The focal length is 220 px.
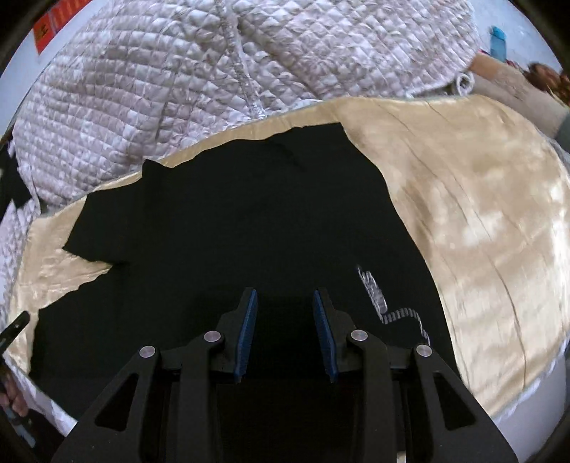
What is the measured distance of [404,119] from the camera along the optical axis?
267 millimetres

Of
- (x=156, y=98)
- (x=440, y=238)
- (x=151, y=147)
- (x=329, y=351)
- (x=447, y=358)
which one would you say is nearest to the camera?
(x=329, y=351)

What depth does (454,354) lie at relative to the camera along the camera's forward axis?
10.1 cm

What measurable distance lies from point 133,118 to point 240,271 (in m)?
0.434

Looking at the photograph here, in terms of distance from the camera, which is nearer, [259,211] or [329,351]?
[329,351]

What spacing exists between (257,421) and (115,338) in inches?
6.42

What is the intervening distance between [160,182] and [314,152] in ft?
0.722

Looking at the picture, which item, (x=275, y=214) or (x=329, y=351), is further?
(x=275, y=214)

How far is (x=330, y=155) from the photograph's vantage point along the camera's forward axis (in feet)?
0.768

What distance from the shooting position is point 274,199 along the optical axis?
0.206 metres

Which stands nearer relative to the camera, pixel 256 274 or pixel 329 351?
pixel 329 351

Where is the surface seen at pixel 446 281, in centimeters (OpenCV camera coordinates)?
(12.7, 3.4, 13.3)

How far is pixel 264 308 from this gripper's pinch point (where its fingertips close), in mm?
22

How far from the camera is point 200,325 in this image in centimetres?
14.7

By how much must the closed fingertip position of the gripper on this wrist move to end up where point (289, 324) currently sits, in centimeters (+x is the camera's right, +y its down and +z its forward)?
(0.3, 1.9, 0.4)

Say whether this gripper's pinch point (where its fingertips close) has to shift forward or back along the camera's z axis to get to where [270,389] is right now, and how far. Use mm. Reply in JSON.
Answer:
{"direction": "back", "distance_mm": 19}

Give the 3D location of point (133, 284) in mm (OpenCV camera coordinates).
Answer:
(-158, 49, 189)

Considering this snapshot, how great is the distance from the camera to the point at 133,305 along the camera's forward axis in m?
0.173

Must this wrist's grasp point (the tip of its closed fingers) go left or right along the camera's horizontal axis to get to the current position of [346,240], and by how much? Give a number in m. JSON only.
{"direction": "right", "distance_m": 0.048}

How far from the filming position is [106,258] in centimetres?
23.1

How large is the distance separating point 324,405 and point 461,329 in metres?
0.111

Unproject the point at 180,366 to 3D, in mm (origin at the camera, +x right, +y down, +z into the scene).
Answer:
(-38, 47, 64)

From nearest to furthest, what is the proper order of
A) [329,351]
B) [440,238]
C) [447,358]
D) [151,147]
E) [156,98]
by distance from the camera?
[329,351] → [447,358] → [440,238] → [156,98] → [151,147]

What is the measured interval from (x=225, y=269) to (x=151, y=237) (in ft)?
0.411

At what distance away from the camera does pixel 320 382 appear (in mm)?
108

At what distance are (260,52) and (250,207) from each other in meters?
0.331

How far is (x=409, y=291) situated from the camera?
0.128 meters
